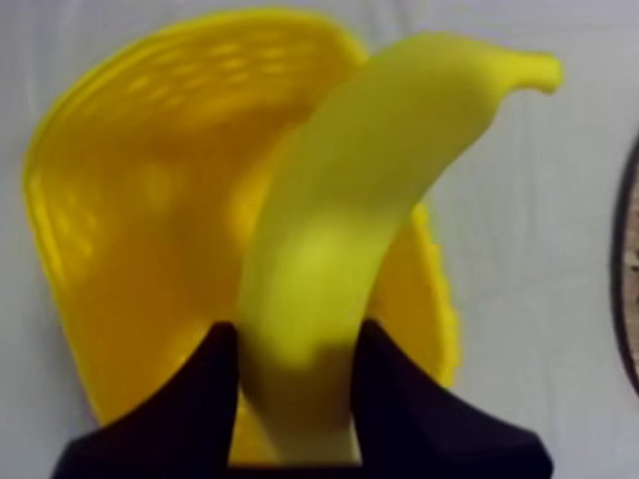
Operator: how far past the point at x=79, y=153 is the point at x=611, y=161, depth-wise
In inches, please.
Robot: approx. 2.7in
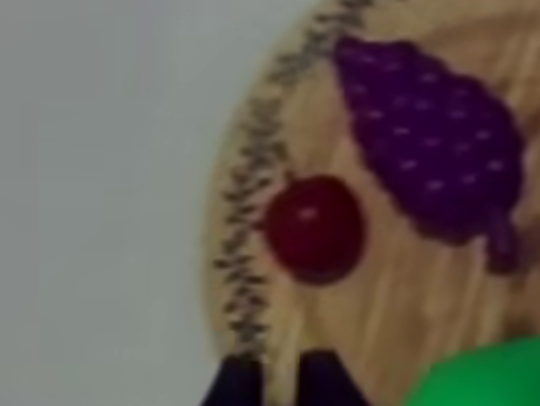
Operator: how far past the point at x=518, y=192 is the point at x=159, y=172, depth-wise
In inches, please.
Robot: approx. 4.2in
